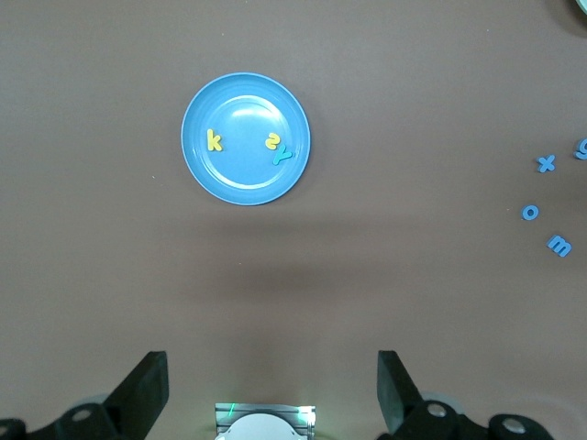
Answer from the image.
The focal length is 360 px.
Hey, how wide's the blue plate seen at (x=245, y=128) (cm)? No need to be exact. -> around 20 cm
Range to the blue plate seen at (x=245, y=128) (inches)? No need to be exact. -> around 22 in
